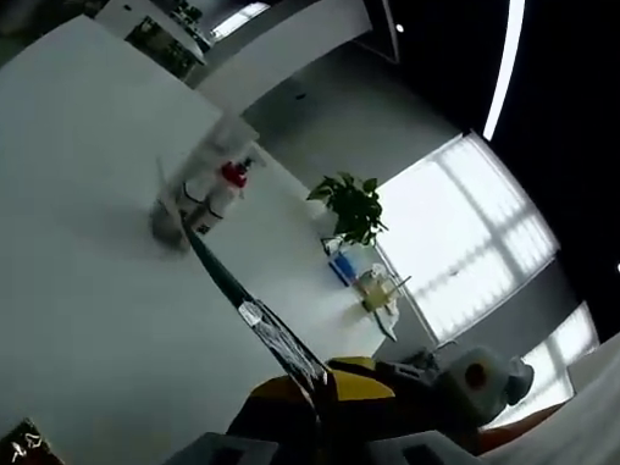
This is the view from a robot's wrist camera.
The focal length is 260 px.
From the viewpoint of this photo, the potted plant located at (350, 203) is 4 feet away.
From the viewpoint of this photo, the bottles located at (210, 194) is 1 foot away.
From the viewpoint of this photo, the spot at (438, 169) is 8 feet away.
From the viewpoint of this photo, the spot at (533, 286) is 6 feet away.
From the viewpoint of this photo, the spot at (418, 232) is 8 feet away.
